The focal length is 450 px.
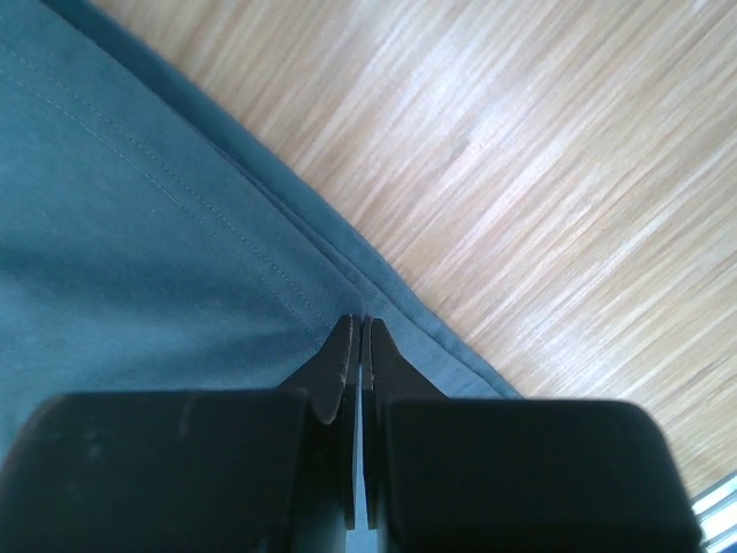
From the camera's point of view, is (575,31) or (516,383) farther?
(516,383)

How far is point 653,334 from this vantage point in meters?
0.192

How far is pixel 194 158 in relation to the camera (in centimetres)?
14.3

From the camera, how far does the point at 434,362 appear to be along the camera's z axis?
0.620 ft

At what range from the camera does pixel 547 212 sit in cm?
16.0

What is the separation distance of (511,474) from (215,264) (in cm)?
14.6

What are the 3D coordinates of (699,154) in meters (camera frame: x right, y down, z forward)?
(0.115, -0.042, 0.156)

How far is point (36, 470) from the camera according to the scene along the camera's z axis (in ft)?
0.103

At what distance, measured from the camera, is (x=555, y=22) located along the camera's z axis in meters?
0.132

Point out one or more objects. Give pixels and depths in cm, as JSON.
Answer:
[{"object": "stitched hem", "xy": [191, 191], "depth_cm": 14.8}]

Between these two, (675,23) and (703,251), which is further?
(703,251)

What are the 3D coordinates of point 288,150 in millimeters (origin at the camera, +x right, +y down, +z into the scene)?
(-26, -39, 141)

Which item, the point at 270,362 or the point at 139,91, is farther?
the point at 270,362

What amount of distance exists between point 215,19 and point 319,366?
0.099 meters

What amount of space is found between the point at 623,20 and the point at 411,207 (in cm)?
8.4

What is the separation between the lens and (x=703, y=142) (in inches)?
6.05

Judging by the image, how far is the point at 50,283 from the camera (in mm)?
164

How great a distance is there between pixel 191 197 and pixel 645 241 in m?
0.165
